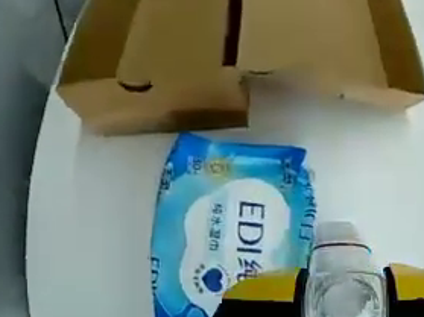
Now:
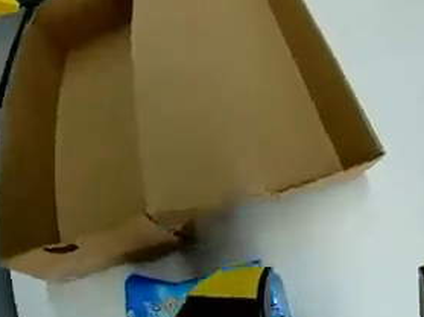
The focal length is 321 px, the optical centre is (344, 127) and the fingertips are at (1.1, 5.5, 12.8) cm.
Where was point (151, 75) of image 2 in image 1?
out of view
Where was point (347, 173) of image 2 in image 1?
[397, 96]
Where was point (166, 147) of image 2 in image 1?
[261, 26]
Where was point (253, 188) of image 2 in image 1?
[323, 74]
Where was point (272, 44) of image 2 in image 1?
out of view
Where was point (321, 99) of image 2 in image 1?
[385, 41]
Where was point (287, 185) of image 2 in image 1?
[347, 89]
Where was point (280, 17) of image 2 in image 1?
out of view
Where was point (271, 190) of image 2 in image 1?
[338, 80]
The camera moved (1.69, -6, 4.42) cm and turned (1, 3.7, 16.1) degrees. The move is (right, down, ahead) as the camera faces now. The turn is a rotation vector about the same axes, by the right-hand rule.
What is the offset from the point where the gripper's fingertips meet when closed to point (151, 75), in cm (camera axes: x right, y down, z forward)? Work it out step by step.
In image 1: out of view, so can't triangulate
Depth by eye ~ 19.6 cm
Right of the camera ~ -13.8 cm
Down from the camera ~ -3.8 cm
From the fingertips = (right, down, depth) - fingertips = (-13.8, -3.8, 19.6) - (1.1, 5.5, 12.8) = (-14.9, -9.3, 6.8) cm
Would closing now pinch that exact spot? no
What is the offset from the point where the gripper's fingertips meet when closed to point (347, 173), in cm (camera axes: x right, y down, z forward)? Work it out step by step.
In image 1: (397, 96)
Lens distortion: small
Corrected for the turn = (397, 96) rotated by (-1, -3.7, -16.1) degrees = (366, 91)
Disparity in y = 91 - 173 = -82 px
Pixels from centre = 91 - 127 = -36 px
Depth = (focal length * move down - pixels from centre * move ahead) / disparity = (321 * (-6) - (-36) * 4.42) / (-82) = (-1926 - (-159.12)) / (-82) = -1766.88 / (-82) = 21.5 cm
Right of the camera = (x - centre x) * depth / focal length = (347 - 344) * 21.5 / 321 = 0.2 cm
Down from the camera = (y - centre y) * depth / focal length = (173 - 127) * 21.5 / 321 = 3.1 cm
From the fingertips = (right, down, depth) - fingertips = (0.2, 3.1, 21.5) - (1.1, 5.5, 12.8) = (-0.9, -2.4, 8.7) cm
Would closing now pinch that exact spot? no
